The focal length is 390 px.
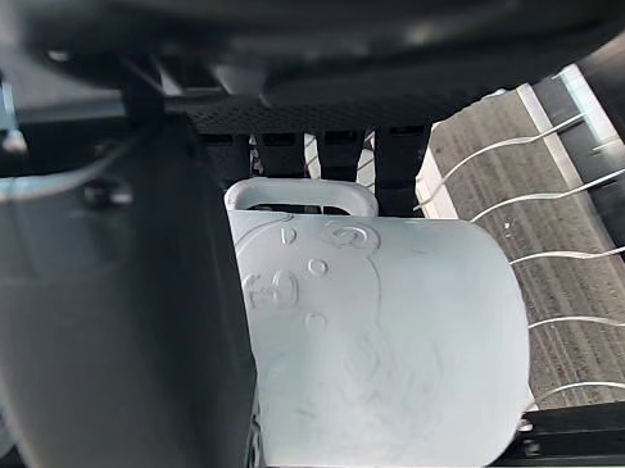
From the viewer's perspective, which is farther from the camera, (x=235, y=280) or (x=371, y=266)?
(x=371, y=266)

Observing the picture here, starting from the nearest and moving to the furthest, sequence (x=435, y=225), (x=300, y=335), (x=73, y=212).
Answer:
(x=73, y=212) < (x=300, y=335) < (x=435, y=225)

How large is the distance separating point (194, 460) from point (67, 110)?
0.05 meters

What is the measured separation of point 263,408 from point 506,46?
7.5 centimetres

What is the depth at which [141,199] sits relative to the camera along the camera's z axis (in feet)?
0.14

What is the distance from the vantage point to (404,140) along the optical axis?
0.380ft

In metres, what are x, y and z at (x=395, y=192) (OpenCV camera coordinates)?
(0.029, -0.015, 0.136)

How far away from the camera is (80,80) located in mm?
44

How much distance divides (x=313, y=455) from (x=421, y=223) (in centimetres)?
6.6

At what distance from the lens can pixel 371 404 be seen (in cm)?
8.5

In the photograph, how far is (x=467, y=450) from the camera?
9.1 cm

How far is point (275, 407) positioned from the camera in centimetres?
8.0

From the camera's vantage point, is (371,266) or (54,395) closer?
(54,395)

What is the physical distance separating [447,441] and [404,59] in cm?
8.4

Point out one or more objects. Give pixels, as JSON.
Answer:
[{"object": "cup", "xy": [389, 341]}]

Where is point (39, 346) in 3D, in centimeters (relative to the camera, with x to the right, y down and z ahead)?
(-2.9, 1.2, 4.0)

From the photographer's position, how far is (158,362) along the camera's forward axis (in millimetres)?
46

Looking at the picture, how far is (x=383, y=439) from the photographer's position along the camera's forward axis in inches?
3.40
